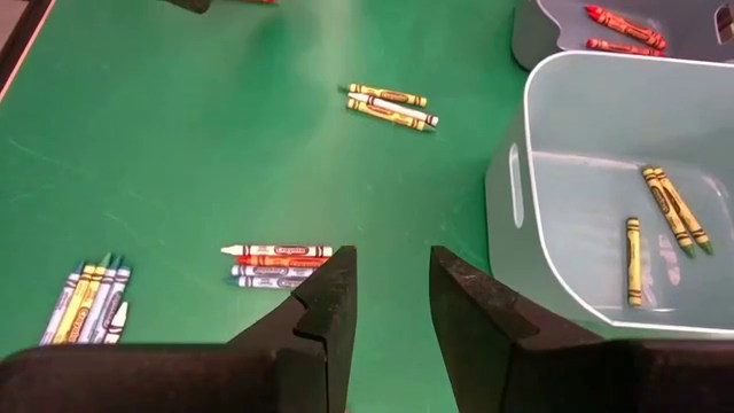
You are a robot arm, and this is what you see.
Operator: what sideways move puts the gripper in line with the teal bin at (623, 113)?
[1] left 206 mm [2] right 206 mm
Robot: 2
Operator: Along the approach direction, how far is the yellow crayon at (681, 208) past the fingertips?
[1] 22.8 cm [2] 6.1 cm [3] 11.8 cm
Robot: 1
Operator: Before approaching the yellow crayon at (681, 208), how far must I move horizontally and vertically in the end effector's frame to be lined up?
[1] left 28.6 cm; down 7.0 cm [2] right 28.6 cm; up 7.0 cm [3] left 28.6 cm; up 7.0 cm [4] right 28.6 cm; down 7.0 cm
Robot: 4
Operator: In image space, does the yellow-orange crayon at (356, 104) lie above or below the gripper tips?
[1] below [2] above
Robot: 2
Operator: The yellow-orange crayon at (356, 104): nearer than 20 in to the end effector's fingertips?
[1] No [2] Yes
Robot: 2
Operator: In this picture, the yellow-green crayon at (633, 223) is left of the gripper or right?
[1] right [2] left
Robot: 1
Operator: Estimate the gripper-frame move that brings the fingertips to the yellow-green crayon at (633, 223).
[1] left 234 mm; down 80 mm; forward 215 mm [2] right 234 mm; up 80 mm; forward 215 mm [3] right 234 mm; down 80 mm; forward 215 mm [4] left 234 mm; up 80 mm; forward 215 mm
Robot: 3
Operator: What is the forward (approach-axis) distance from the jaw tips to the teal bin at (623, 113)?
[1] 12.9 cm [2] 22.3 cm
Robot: 2
